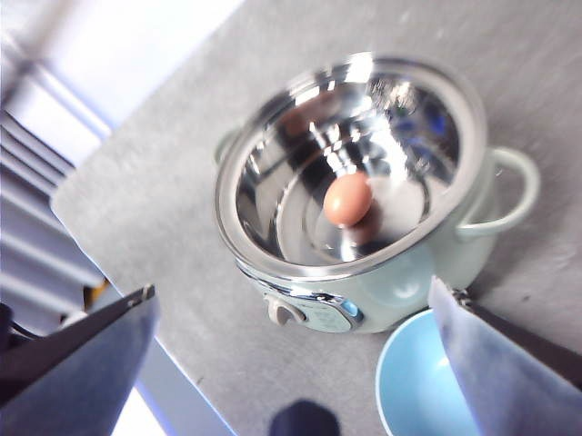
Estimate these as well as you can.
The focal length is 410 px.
Question: Where along the depth axis is pixel [104, 210], counting from the camera? Roughly is fine. Tell me briefly.
Answer: Looks like 27 inches.

Question: Find the depth of the brown egg at [347, 199]. Roughly is fine. Tell me briefly.
Answer: About 15 inches.

Question: Check if pixel [261, 291] is closer to camera than pixel [470, 343].
Answer: Nope

Question: Could you estimate how far pixel [388, 360] is from the camera? Roughly is fine. Answer in a sentence.
Answer: That's 13 inches.

